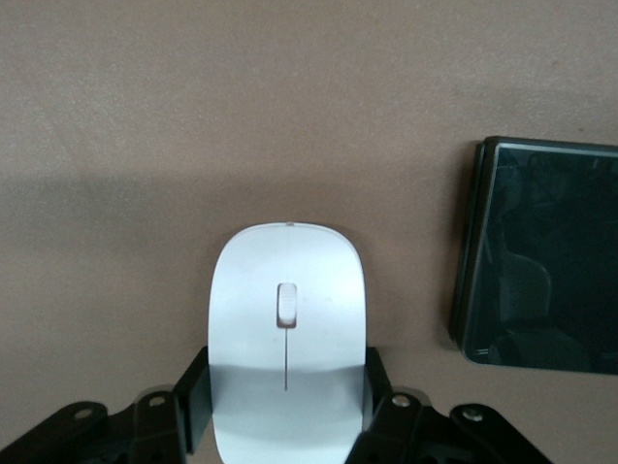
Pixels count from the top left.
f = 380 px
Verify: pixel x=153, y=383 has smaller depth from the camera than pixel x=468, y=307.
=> no
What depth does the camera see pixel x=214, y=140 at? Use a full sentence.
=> Relative to the camera, pixel x=214, y=140 sits at a depth of 140 mm.
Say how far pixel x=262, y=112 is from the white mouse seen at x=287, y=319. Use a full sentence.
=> The distance from pixel x=262, y=112 to the white mouse seen at x=287, y=319 is 76 mm.
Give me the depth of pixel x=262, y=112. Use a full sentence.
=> The camera is separated from pixel x=262, y=112 by 137 mm.
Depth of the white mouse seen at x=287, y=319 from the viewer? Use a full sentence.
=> From where the picture was taken, the white mouse seen at x=287, y=319 is about 136 mm away.
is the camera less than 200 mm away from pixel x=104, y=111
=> yes
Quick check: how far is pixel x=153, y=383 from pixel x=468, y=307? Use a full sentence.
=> A straight line from pixel x=153, y=383 to pixel x=468, y=307 would be 132 mm long.
